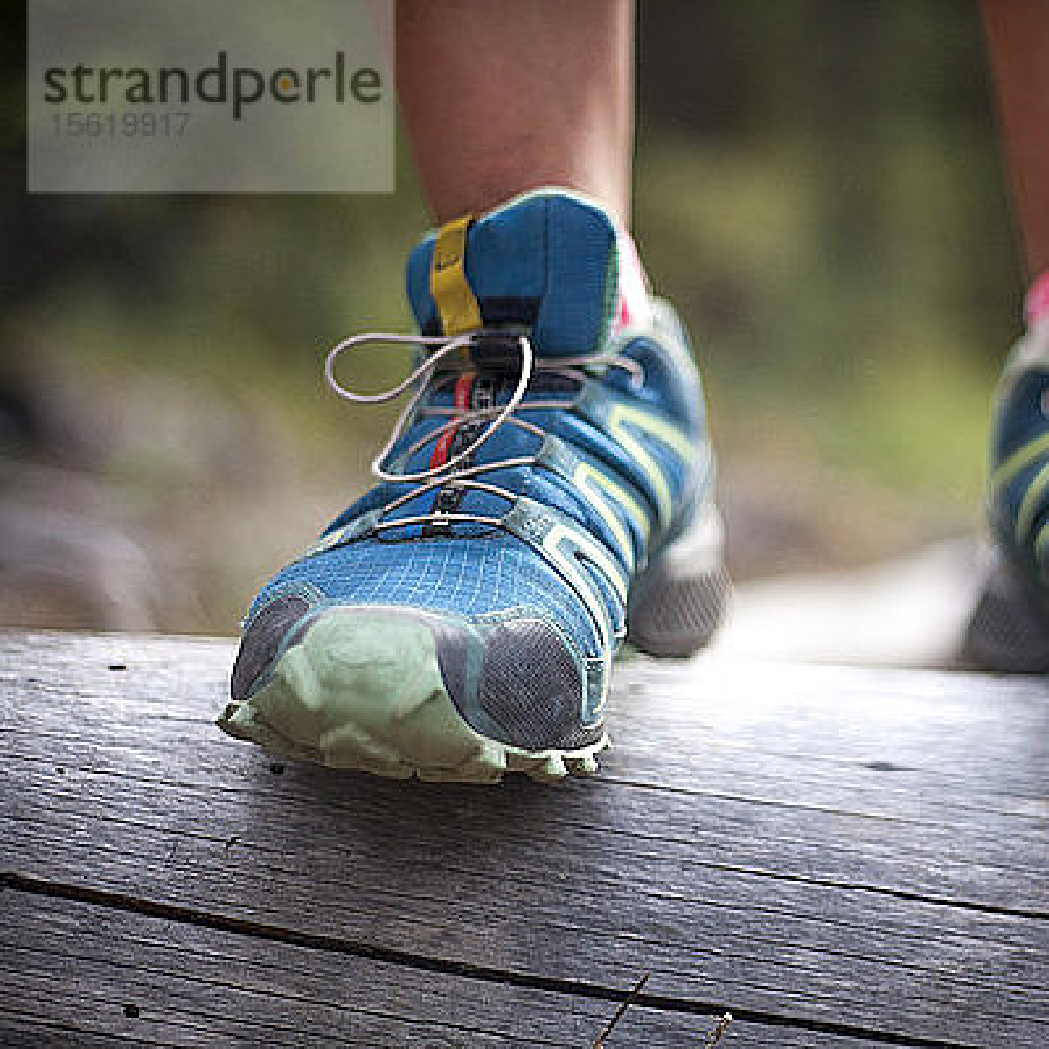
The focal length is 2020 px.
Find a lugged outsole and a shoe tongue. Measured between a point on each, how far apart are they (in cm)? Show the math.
Lugged outsole: pixel (381, 709), depth ≈ 48.9 cm
Shoe tongue: pixel (531, 274), depth ≈ 59.4 cm
Gap across the image ≈ 12.0 cm
Depth gap = 59.4 − 48.9 = 10.5 cm
Distance = √(gap across the image² + depth gap²) = √(12.0² + 10.5²) = 15.9 cm
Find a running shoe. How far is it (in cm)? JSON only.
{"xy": [502, 517], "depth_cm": 55.3}
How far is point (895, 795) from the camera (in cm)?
56.7
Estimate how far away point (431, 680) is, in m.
0.493
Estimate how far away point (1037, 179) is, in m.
0.686
